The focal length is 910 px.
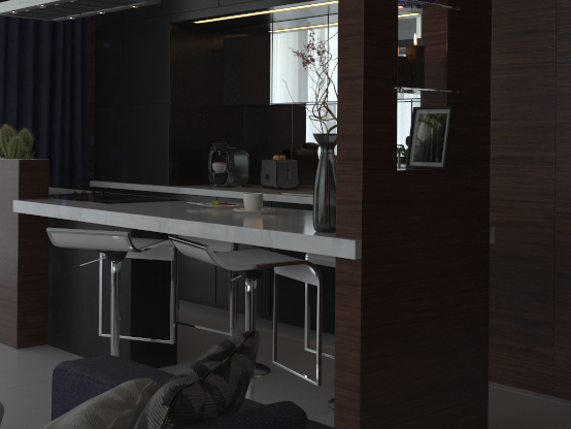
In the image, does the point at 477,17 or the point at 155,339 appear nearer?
the point at 477,17

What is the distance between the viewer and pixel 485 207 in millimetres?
3443

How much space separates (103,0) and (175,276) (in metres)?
1.53

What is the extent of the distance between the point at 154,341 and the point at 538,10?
7.47ft

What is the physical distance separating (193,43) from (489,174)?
3.23 metres

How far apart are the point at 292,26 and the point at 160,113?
1.08 m

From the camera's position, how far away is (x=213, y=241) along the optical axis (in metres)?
4.10

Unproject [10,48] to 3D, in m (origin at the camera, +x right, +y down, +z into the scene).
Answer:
(-1.95, -1.17, 6.27)

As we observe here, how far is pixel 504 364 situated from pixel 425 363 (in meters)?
1.12

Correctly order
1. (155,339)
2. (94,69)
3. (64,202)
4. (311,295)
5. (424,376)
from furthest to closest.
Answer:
(94,69)
(311,295)
(64,202)
(155,339)
(424,376)

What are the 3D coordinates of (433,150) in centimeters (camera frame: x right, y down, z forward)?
(52, -23, 325)

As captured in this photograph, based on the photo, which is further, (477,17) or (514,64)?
(514,64)

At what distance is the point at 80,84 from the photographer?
6.66m

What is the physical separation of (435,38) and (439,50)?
4cm

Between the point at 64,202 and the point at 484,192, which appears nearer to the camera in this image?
the point at 484,192

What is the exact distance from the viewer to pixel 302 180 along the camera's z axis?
6167 mm

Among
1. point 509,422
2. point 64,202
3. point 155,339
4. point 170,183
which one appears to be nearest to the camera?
point 509,422

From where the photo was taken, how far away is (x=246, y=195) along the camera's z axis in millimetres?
3896

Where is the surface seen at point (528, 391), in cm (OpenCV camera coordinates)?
(104, 76, 414)

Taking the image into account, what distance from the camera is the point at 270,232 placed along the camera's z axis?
320 centimetres

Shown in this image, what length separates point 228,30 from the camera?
20.8 feet

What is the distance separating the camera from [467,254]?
3.37 meters

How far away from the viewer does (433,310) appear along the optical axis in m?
3.25
